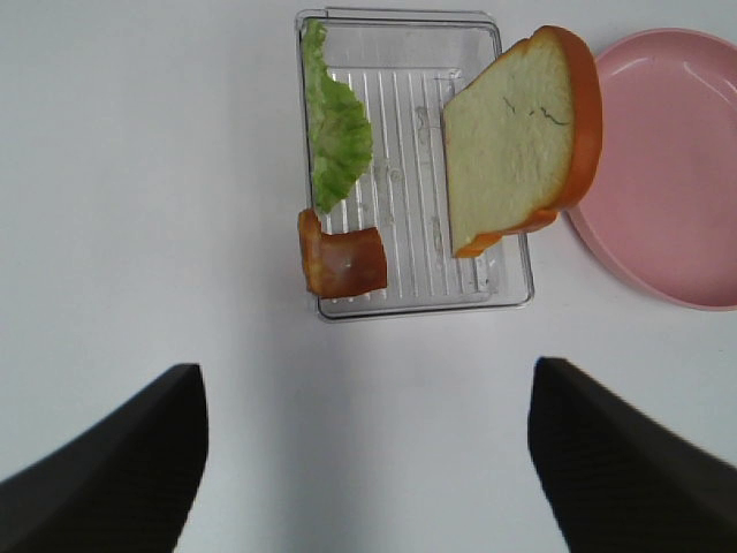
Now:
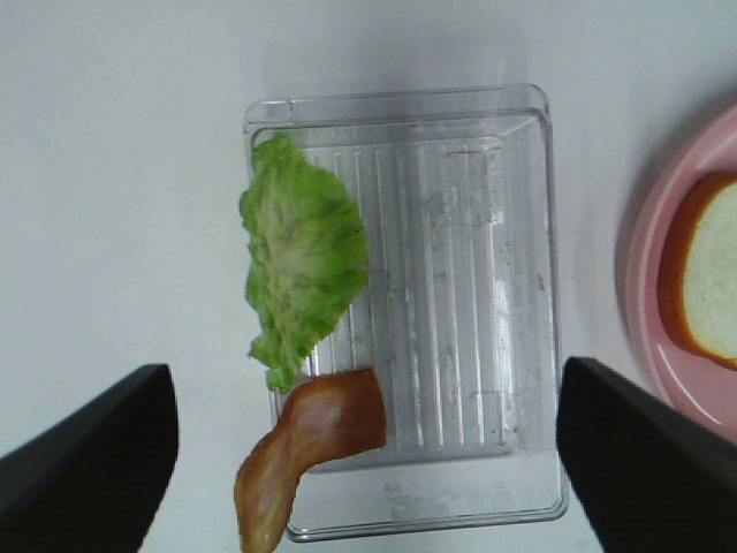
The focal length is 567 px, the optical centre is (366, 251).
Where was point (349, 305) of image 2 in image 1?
[356, 181]
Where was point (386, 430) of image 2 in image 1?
[387, 276]
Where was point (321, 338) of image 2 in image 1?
[337, 200]
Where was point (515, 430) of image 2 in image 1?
[486, 281]
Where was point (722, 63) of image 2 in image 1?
[604, 36]
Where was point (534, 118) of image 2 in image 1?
[488, 31]
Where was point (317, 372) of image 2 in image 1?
[330, 232]
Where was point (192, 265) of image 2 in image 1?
[237, 143]
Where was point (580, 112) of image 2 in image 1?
hidden
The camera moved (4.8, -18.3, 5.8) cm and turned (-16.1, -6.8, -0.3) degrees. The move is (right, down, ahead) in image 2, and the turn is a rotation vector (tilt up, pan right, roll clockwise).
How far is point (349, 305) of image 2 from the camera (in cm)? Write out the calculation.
Same point in image 1: (356, 181)
Lens distortion: small
Corrected for the turn = (356, 181) rotated by (16.1, 6.8, 0.3) degrees = (427, 8)
Parallax in y = 8 − 305 = -297 px
Pixels from centre = 8 − 251 = -243 px
Depth = (focal length × move down − pixels from centre × move ahead) ÷ parallax = (567 × (-18.3) − (-243) × 5.8) ÷ (-297) = (-10376.1 − (-1409.4)) ÷ (-297) = -8966.7 ÷ (-297) = 30.2 cm
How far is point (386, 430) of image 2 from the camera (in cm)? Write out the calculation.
Same point in image 1: (387, 276)
Lens distortion: small
Corrected for the turn = (387, 276) rotated by (16.1, 6.8, 0.3) degrees = (457, 114)
Parallax in y = 114 − 430 = -316 px
Pixels from centre = 114 − 251 = -137 px
Depth = (focal length × move down − pixels from centre × move ahead) ÷ parallax = (567 × (-18.3) − (-137) × 5.8) ÷ (-316) = (-10376.1 − (-794.6)) ÷ (-316) = -9581.5 ÷ (-316) = 30.3 cm
